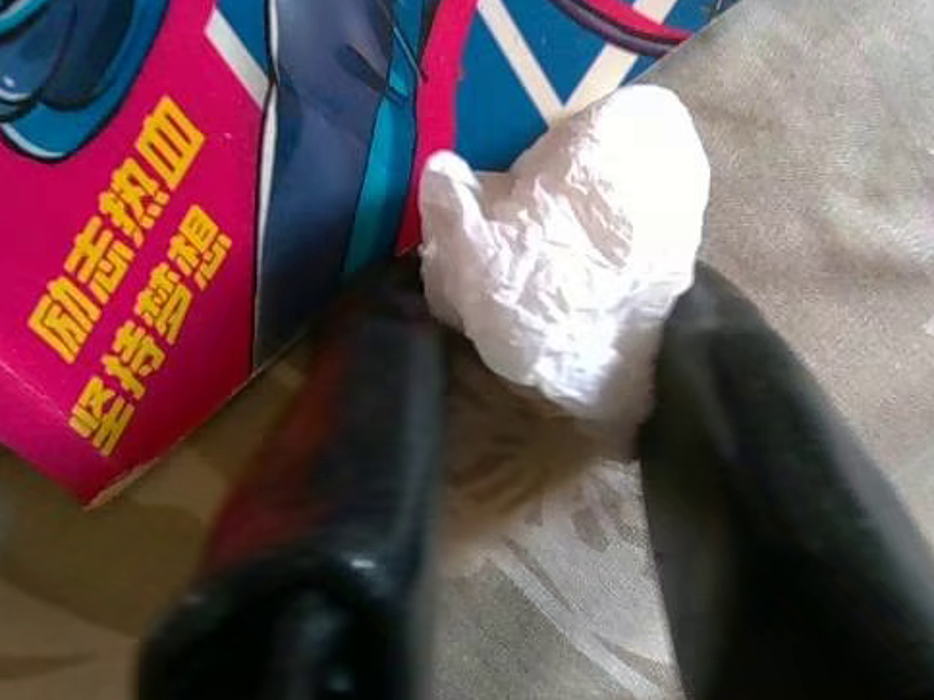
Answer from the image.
range to the book at (172,108): 3.0 inches
range to the white tissue at (558,259): 3.1 inches
the white tissue at (558,259) breadth: 1.2 inches
spatial distance the book at (172,108) to the white tissue at (558,259): 1.6 inches
